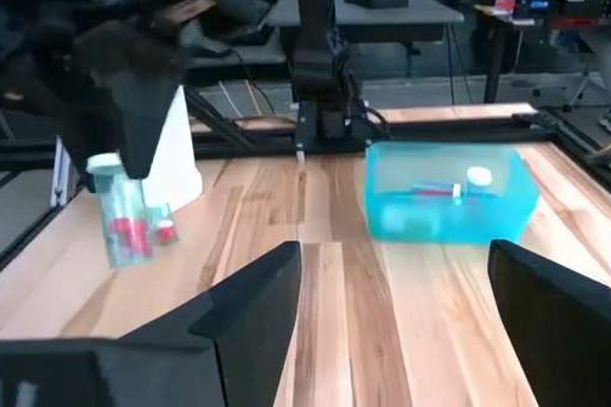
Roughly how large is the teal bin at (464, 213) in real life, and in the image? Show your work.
Physical size ≈ 17.6 cm
Edges: (364, 190), (538, 195)
Size in pixels = √((538 − 364)² + (195 − 190)²) = 174 px
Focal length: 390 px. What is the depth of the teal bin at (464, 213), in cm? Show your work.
Distance = focal length × physical size ÷ size in pixels = 390 × 17.6 ÷ 174 = 39.4 cm
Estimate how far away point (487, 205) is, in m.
0.402
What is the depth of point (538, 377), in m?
0.081
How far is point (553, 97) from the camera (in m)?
3.285
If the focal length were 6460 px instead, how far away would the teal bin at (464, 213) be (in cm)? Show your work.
Distance = focal length × physical size ÷ size in pixels = 6460 × 17.6 ÷ 174 = 653.4 cm
